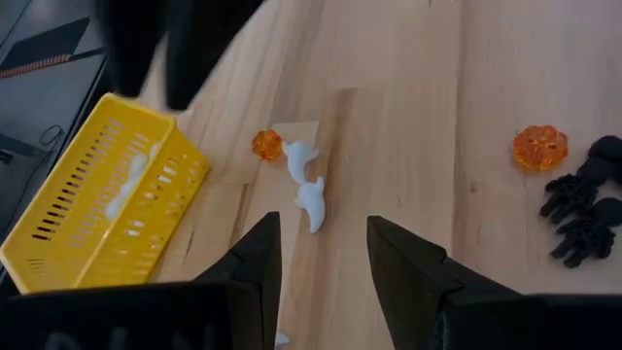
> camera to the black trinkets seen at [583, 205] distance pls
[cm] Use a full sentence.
The black trinkets seen at [583, 205] has a depth from the camera of 13.9 cm.
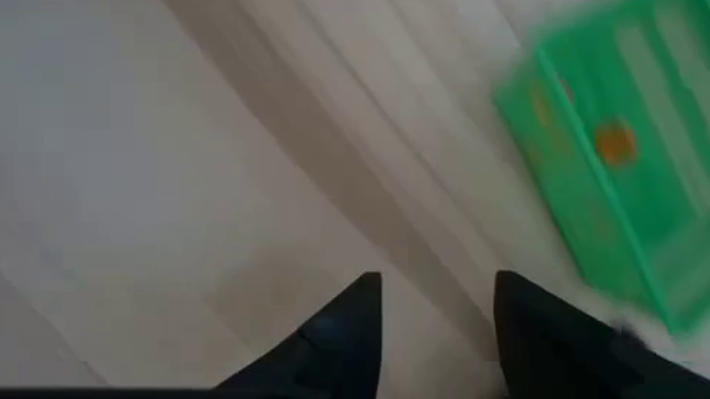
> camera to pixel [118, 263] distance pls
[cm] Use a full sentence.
Pixel [118, 263] has a depth from the camera of 19.1 cm.
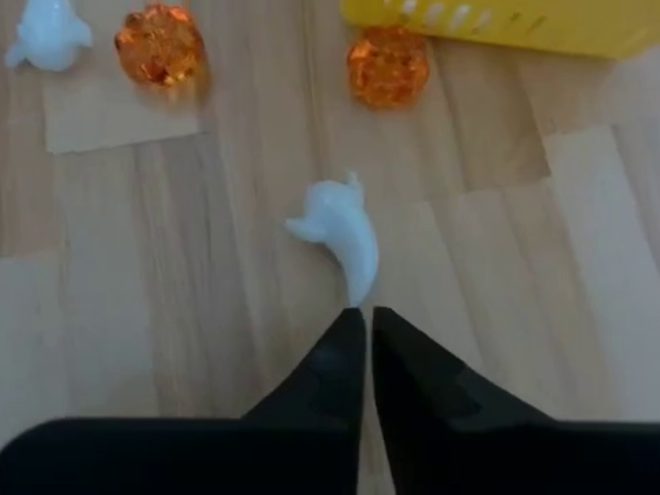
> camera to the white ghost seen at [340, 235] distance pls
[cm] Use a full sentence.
The white ghost seen at [340, 235] has a depth from the camera of 11.6 cm.
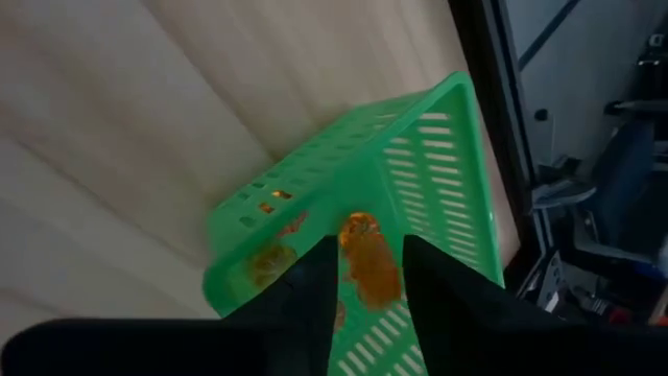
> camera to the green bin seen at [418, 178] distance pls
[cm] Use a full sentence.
The green bin seen at [418, 178] has a depth from the camera of 16.4 cm.
